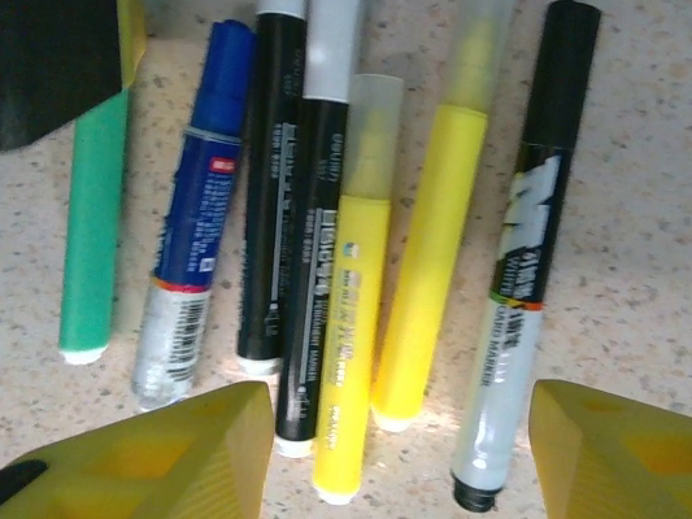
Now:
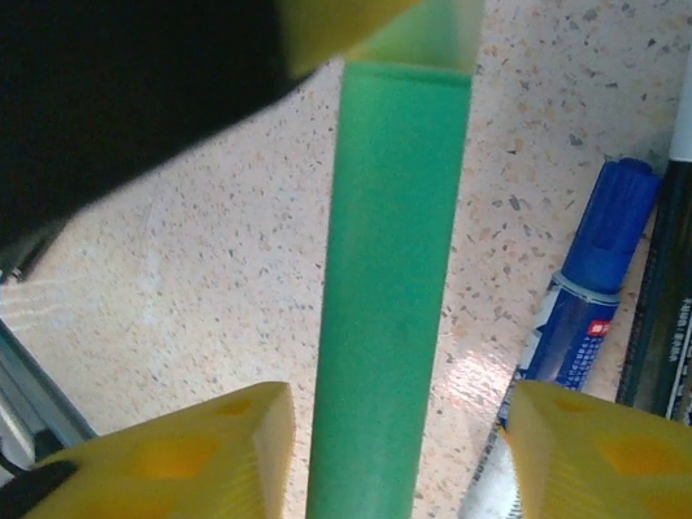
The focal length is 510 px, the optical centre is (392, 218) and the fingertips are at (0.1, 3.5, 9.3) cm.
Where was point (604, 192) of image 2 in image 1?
[213, 48]
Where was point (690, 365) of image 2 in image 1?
[291, 182]
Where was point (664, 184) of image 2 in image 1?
[257, 38]
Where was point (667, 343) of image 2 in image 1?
[269, 164]
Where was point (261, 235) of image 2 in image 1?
out of view
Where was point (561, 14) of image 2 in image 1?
out of view
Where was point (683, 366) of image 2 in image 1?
[285, 183]
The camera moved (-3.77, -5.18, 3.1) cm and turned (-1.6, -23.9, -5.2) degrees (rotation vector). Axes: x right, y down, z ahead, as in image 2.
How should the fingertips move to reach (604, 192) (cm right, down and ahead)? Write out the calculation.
Same point in image 1: (213, 48)
Lens distortion: small
With the camera's turn undone = (213, 48) rotated by (1.6, 23.9, 5.2) degrees = (448, 35)
Parallax in y = 35 − 192 = -157 px
Pixels from centre = 35 − 218 = -183 px
Depth = (focal length × move down − pixels from centre × move ahead) / parallax = (510 × (-5.18) − (-183) × 3.1) / (-157) = (-2641.8 − (-567.3)) / (-157) = -2074.5 / (-157) = 13.2 cm
Right of the camera = (x − centre x) × depth / focal length = (604 − 392) × 13.2 / 510 = 5.5 cm
Down from the camera = (y − centre y) × depth / focal length = (192 − 218) × 13.2 / 510 = -0.7 cm
Offset = (right, down, depth) − fingertips = (5.5, -0.7, 13.2) − (0.1, 3.5, 9.3) = (5.4, -4.2, 3.9) cm
Between the fingers? no
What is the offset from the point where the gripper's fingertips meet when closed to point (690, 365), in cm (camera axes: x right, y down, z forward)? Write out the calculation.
Same point in image 1: (291, 182)
Lens distortion: small
With the camera's turn undone = (291, 182) rotated by (1.6, 23.9, 5.2) degrees = (511, 168)
Parallax in y = 168 − 365 = -197 px
Pixels from centre = 168 − 218 = -50 px
Depth = (focal length × move down − pixels from centre × move ahead) / parallax = (510 × (-5.18) − (-50) × 3.1) / (-197) = (-2641.8 − (-155)) / (-197) = -2486.8 / (-197) = 12.6 cm
Right of the camera = (x − centre x) × depth / focal length = (690 − 392) × 12.6 / 510 = 7.4 cm
Down from the camera = (y − centre y) × depth / focal length = (365 − 218) × 12.6 / 510 = 3.6 cm
Offset = (right, down, depth) − fingertips = (7.4, 3.6, 12.6) − (0.1, 3.5, 9.3) = (7.3, 0.1, 3.3) cm
Between the fingers? no
